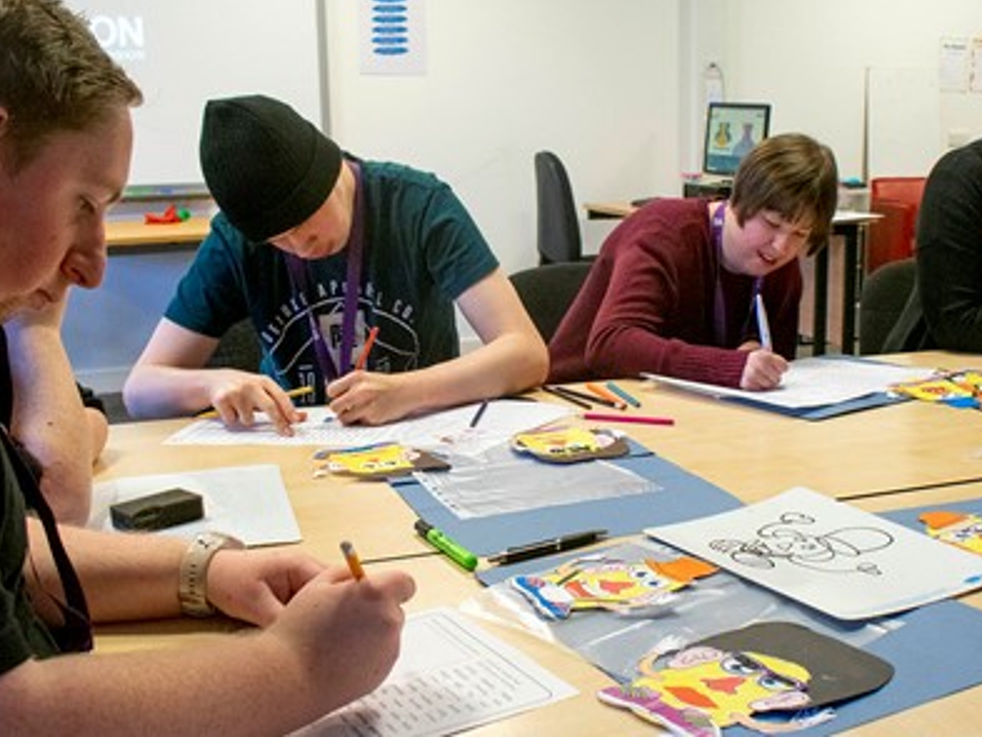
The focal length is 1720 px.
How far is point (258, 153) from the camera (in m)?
2.176
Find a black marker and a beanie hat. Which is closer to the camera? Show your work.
Black marker: pixel (548, 548), depth ~ 169.2 cm
Beanie hat: pixel (266, 163), depth ~ 218.2 cm
Comparison: 169.2 < 218.2
Answer: black marker
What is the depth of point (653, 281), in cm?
261.6
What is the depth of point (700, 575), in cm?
162.7
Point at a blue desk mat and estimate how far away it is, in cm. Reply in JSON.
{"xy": [578, 515], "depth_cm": 180.1}
